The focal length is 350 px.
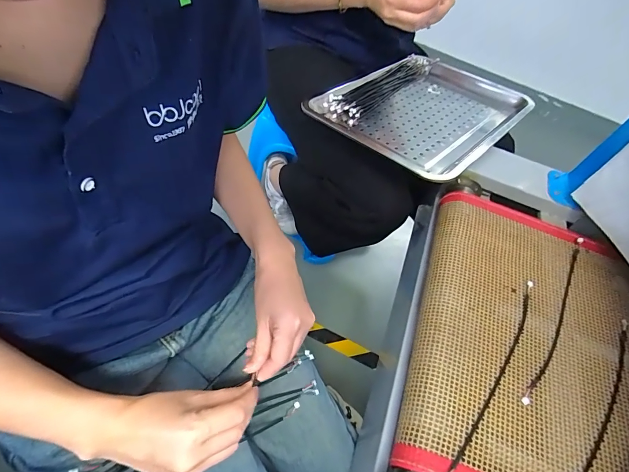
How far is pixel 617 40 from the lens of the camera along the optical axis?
0.961 metres

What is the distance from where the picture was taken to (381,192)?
0.603m

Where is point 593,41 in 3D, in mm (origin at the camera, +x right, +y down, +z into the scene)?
(854, -596, 1078)

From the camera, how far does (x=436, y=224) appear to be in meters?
0.563

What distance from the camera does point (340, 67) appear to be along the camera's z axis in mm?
702

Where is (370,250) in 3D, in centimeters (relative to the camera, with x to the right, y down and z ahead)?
(19.5, 5.0, 123.1)

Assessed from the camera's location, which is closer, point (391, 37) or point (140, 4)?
point (140, 4)

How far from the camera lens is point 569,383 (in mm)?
415

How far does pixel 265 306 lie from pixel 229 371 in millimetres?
154

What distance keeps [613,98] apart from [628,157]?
582 mm

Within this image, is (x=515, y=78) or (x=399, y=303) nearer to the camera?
(x=399, y=303)

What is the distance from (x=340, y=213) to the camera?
64.2 centimetres

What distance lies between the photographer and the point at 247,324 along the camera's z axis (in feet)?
1.514

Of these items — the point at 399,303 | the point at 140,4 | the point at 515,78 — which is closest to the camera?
the point at 140,4

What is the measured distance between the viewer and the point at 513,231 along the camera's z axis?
0.539 meters

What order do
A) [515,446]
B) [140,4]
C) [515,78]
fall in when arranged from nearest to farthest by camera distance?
[140,4]
[515,446]
[515,78]

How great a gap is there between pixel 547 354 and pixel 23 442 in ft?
1.863

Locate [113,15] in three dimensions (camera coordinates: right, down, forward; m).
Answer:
(-0.119, -0.130, 0.208)

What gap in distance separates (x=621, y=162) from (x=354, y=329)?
2.359ft

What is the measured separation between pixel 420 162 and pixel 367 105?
0.175 metres

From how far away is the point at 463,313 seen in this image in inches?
17.74

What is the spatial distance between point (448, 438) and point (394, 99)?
0.589 metres

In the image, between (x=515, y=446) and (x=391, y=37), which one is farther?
(x=391, y=37)
